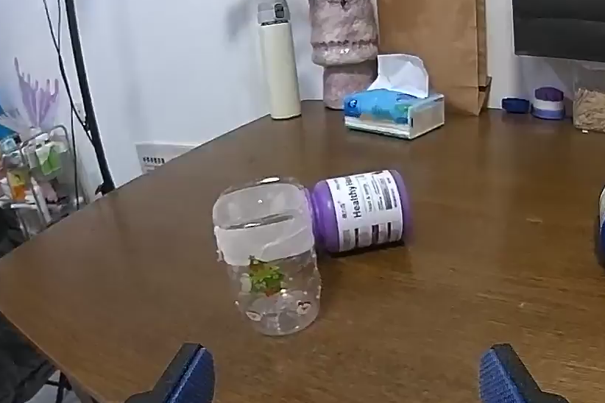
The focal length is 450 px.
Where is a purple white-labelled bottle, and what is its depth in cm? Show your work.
Position in the image: (360, 211)
Endpoints: (354, 174), (367, 247)
Span in the image = sqrt((367 - 354)**2 + (247 - 174)**2) = 74 px
Actual span ~ 6.1 cm
Depth = focal length * actual span / span in the image = 450 * 6.1 / 74 = 37.1 cm
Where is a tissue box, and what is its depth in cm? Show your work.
Position in the image: (380, 112)
Endpoints: (343, 110), (444, 118)
Span in the image = sqrt((444 - 343)**2 + (118 - 110)**2) = 101 px
Actual span ~ 16.1 cm
Depth = focal length * actual span / span in the image = 450 * 16.1 / 101 = 71.7 cm
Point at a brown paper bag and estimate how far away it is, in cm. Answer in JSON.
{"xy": [429, 12], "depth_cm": 74.4}
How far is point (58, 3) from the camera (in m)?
1.338
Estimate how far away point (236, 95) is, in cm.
112.9
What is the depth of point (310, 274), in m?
0.295
